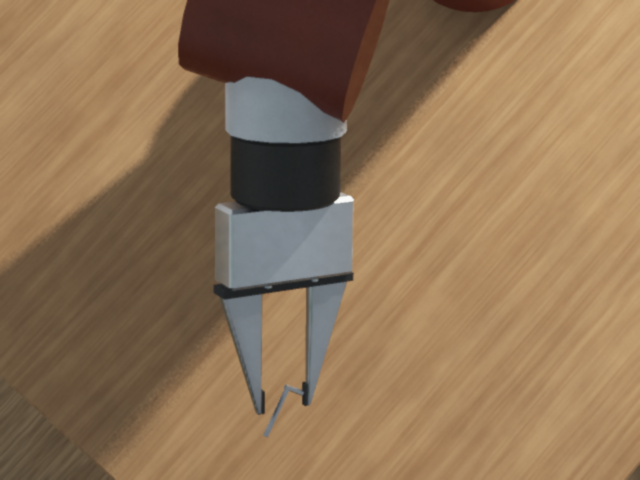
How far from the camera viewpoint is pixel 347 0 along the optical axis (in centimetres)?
90.2

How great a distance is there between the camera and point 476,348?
1284 mm

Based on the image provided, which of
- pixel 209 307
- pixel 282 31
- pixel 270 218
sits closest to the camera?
pixel 282 31

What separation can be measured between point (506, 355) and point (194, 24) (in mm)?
490

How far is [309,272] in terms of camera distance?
98.8 cm

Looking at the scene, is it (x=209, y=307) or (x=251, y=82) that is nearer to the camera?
(x=251, y=82)

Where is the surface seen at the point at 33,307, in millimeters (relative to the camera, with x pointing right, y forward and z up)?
(-243, 1296, -57)

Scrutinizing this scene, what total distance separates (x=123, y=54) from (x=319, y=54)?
48.2 centimetres

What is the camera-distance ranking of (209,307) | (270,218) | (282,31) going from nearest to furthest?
(282,31)
(270,218)
(209,307)

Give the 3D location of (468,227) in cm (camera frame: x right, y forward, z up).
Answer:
(12.7, 130.9, 1.1)

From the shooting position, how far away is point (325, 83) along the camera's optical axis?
913 millimetres

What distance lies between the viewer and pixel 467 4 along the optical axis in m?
1.34

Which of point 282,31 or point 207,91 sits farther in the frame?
point 207,91

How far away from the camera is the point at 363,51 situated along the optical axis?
3.044 ft

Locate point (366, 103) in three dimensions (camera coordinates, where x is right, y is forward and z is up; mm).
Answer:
(41, 1337, 119)

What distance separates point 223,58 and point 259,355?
0.20 metres

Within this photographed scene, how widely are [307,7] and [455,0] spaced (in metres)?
0.46

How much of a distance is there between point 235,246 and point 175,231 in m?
0.36

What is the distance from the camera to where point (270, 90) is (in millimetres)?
926

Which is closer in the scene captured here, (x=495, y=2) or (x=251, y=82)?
(x=251, y=82)

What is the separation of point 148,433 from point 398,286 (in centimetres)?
24.3

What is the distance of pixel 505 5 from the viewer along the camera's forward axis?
1.35 meters

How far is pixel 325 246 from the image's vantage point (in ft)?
3.25
